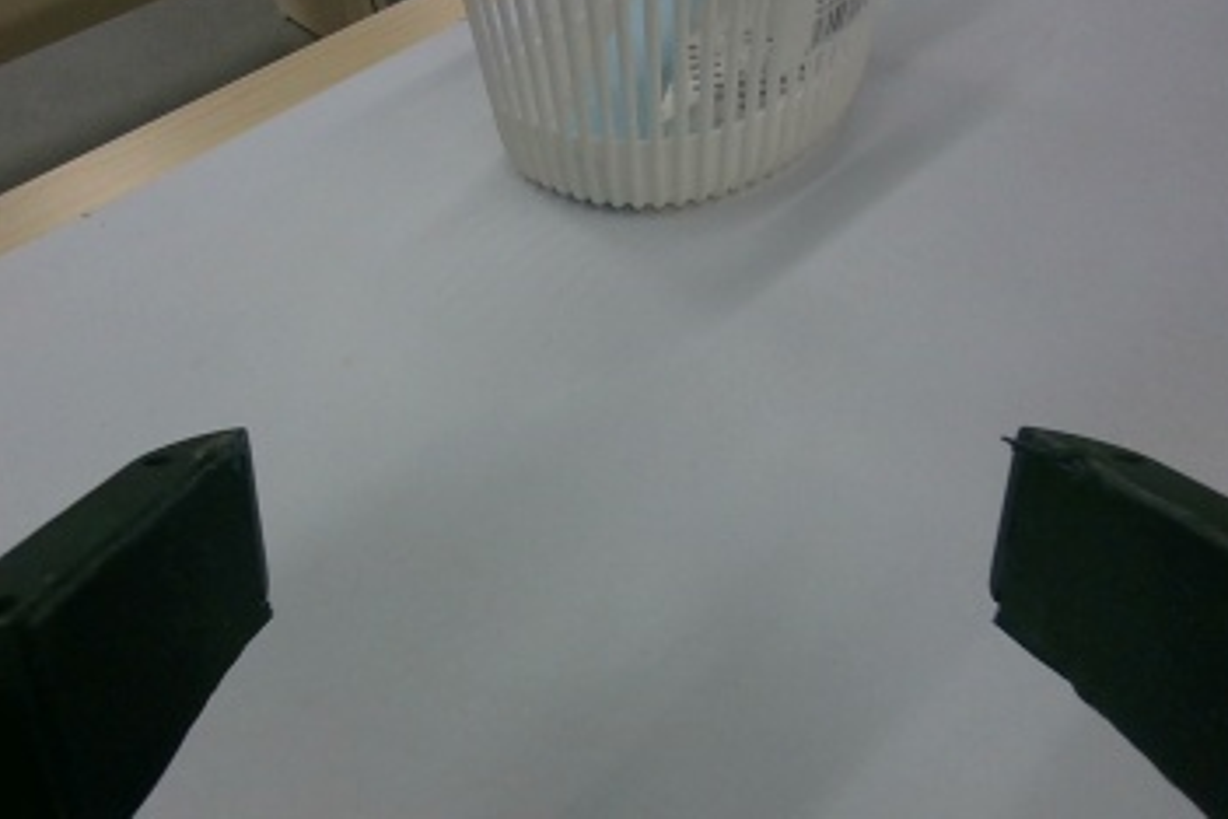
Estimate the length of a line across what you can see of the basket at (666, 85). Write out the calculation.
Physical size ≈ 13.0 cm
Edges: (488, 94), (855, 94)
Size in pixels = 855 - 488 = 367 px
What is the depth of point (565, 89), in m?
0.240
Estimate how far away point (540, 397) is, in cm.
22.5
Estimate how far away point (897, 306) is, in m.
0.229
